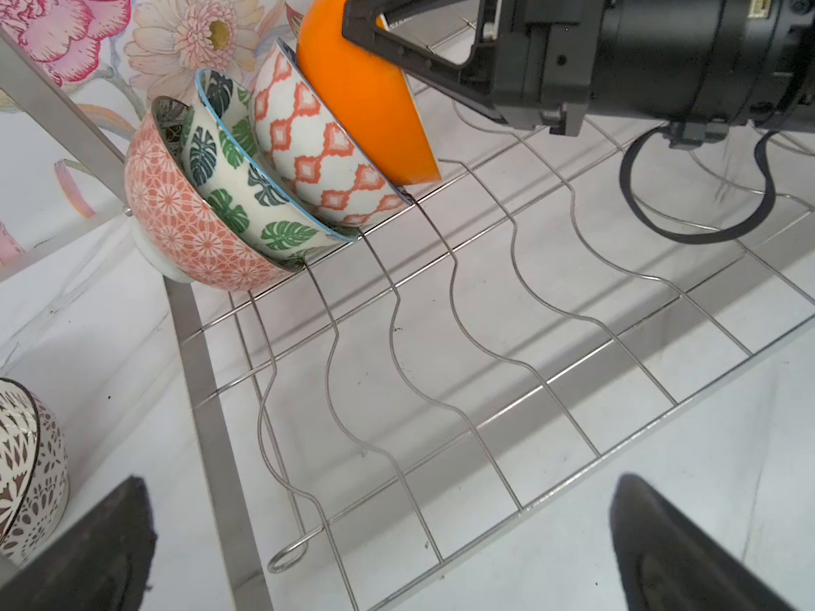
### The green-leaf bowl seen at (243, 178) vs. the dish rack seen at (553, 302) — which is nearer the gripper? Answer in JSON.
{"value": "green-leaf bowl"}

### From the jaws, how far left or right is the pink geometric bowl seen at (185, 216), in centimeters? Answer in JSON. Count right as positive.
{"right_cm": -9.0}

### Could you work out how far sideways the hand needs to shift to line up with the red-lattice bowl seen at (322, 150), in centimeters? Answer in JSON. Count right as positive.
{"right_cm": -2.7}

### camera image wise should i go up or down to be aiming at the red-lattice bowl seen at (322, 150)
Answer in JSON.
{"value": "up"}

### how far forward must the claw go to be level with the red-lattice bowl seen at (322, 150)
(Unit: centimeters) Answer in JSON.
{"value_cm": 15.9}

### Quick one: depth of the pink geometric bowl seen at (185, 216), in centimeters? Answer in JSON.
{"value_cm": 21.9}

